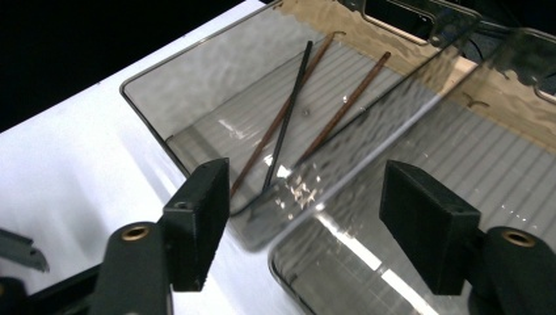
Q1. Which of the black chopstick @ (286, 118) and the spot at (293, 71) is at the greater distance from the camera?
Options: the black chopstick @ (286, 118) | the spot at (293, 71)
A1. the spot at (293, 71)

Q2. Of the spot at (72, 133) and the spot at (84, 33), which one is farther from the camera?
Options: the spot at (72, 133) | the spot at (84, 33)
A2. the spot at (84, 33)

Q3. Calculate the distance from the black chopstick @ (286, 118) to the spot at (529, 175).
Options: 21cm | 10cm | 4cm | 46cm
A3. 21cm

Q4. Compute the depth of the spot at (518, 159) in camera coordinates.
Options: 36cm | 24cm
A4. 24cm

Q5. Is the camera closer to the spot at (125, 169) than to the spot at (529, 175)?
Options: Yes | No
A5. No

Q6. Tell me the distance between the camera and the spot at (154, 213).
Options: 71cm | 121cm | 25cm | 42cm
A6. 25cm

Q7. How far is the spot at (72, 133) away from the spot at (84, 33)?
Options: 10cm | 17cm | 6cm
A7. 17cm

